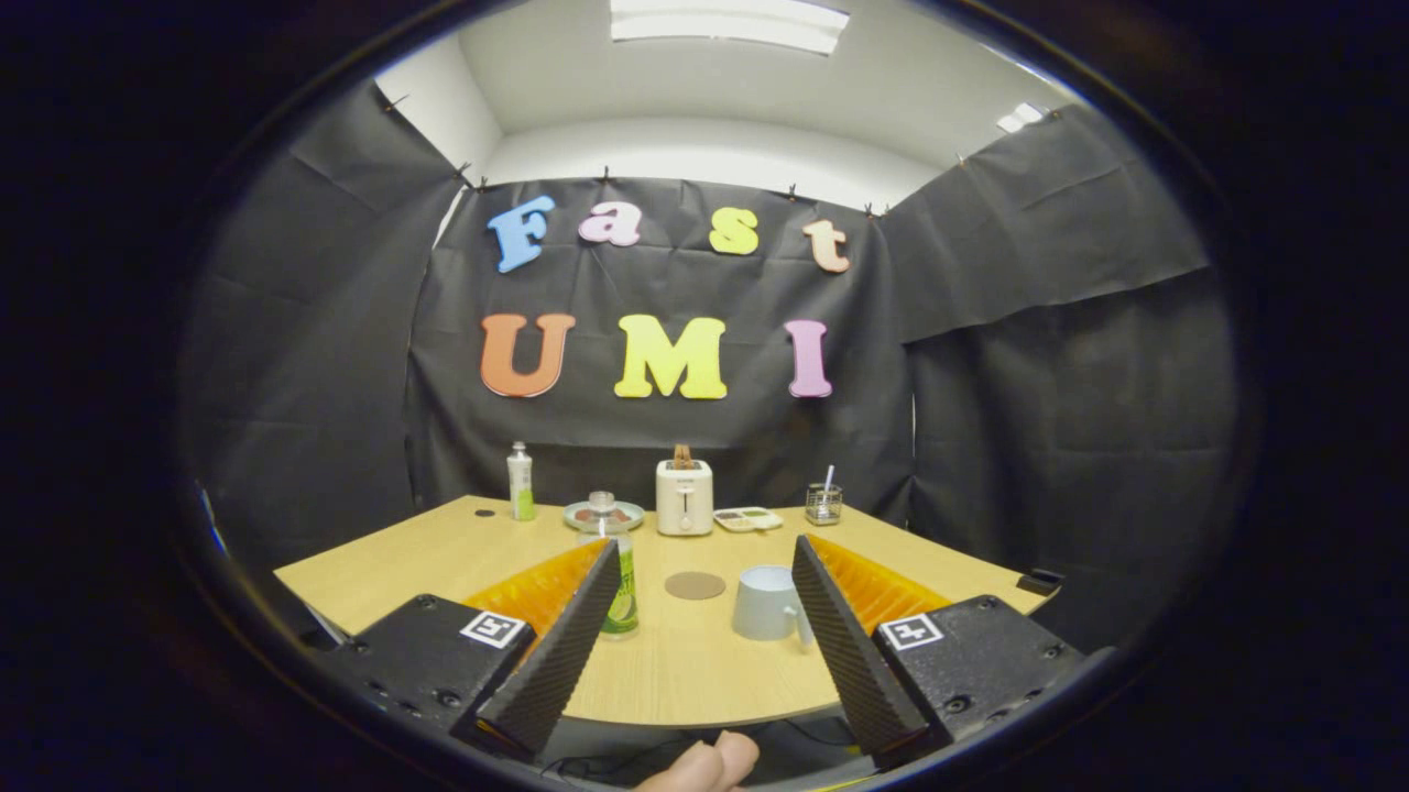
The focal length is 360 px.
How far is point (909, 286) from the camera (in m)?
1.15
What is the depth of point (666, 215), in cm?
111.9
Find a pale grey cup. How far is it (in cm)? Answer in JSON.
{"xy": [763, 602], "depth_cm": 33.4}
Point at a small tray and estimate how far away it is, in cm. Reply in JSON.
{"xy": [747, 518], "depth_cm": 84.0}
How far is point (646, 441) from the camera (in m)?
1.02
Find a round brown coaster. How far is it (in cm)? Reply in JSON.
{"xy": [695, 585], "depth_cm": 48.9}
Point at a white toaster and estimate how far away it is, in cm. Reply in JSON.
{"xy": [684, 497], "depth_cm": 74.2}
